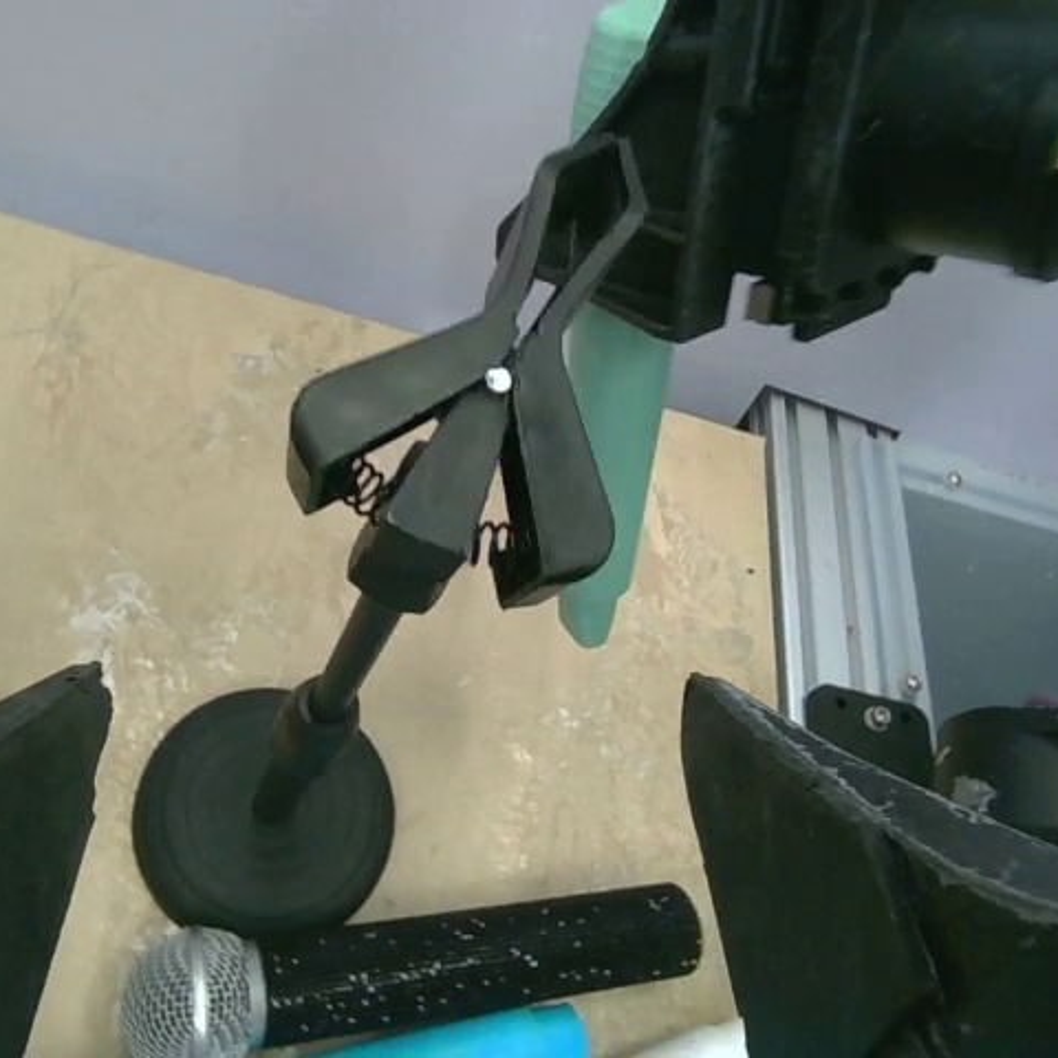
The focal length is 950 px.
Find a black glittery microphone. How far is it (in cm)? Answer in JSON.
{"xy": [221, 997], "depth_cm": 32.5}
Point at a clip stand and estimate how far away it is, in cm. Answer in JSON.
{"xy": [265, 803], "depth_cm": 37.3}
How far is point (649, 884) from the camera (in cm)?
43.8
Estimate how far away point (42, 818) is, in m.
0.121
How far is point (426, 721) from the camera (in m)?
0.447
